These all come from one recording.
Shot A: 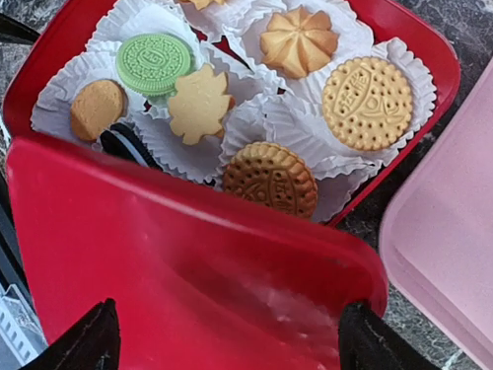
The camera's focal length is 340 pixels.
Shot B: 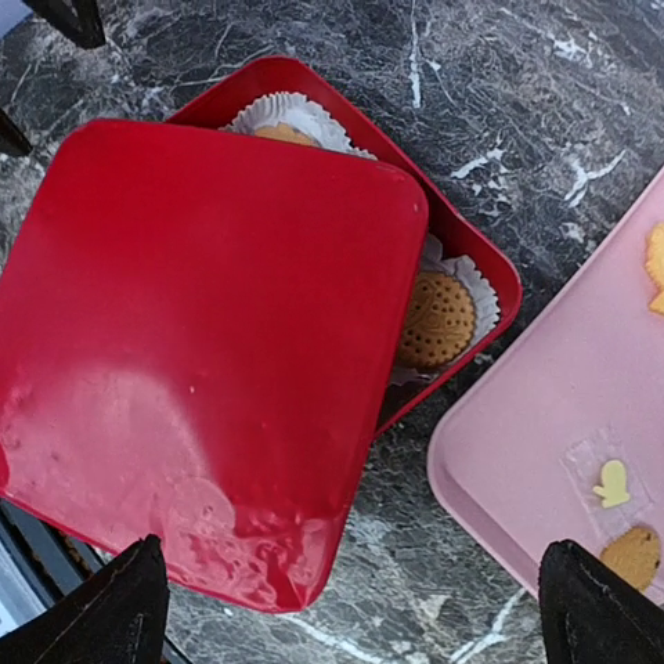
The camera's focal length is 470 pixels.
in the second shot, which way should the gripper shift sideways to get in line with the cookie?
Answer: Right
